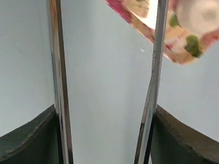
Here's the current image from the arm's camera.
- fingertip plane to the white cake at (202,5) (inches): 5
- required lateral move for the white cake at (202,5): right
